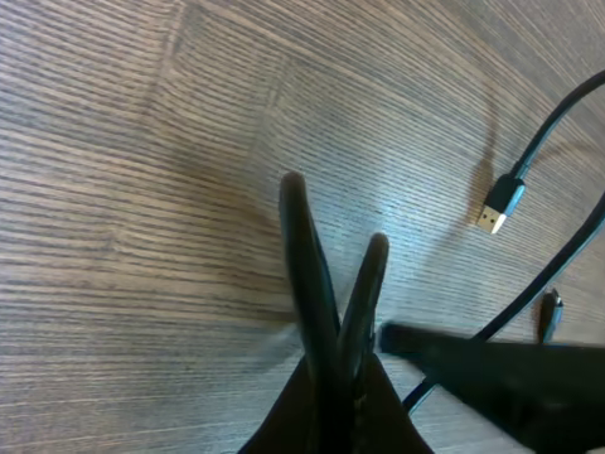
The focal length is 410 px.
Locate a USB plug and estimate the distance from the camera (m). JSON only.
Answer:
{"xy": [499, 208], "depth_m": 0.218}

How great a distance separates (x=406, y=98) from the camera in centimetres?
17.6

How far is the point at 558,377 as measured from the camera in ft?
0.379

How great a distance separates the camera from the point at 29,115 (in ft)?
0.384

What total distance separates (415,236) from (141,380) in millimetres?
134

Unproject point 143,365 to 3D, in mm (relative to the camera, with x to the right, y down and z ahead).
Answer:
(-56, 49, 152)

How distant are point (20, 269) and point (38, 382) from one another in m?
0.039

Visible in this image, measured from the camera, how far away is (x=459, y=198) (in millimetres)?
209

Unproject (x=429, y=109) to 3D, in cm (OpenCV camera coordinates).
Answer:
(5.9, -5.4, 18.3)

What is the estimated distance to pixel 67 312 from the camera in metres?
0.135

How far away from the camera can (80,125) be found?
0.123 m

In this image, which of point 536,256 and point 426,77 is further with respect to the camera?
point 536,256

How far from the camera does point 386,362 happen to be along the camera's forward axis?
0.212m

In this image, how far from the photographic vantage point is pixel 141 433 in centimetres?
15.8

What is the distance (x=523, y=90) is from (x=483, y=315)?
0.450 feet

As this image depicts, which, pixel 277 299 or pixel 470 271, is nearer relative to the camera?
pixel 277 299

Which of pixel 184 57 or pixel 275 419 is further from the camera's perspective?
pixel 184 57

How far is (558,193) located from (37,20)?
0.281 meters
